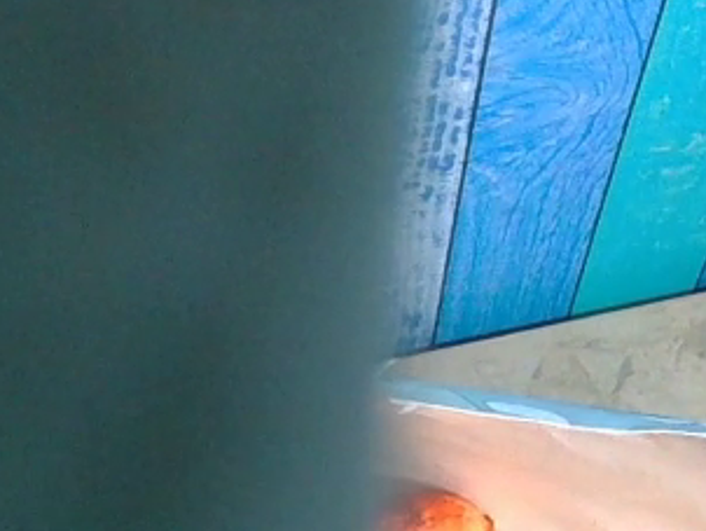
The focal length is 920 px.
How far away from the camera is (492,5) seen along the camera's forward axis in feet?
1.449

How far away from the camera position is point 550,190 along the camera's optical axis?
0.533 metres

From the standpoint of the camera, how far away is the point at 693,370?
0.561 metres

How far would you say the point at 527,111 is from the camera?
490mm

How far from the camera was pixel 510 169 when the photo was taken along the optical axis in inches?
20.11

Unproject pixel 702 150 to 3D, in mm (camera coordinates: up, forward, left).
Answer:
(66, 557, -199)

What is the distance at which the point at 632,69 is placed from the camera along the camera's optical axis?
499mm

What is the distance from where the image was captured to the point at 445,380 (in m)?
0.536

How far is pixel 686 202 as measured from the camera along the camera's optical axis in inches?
22.87

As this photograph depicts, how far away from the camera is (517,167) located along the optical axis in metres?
0.512
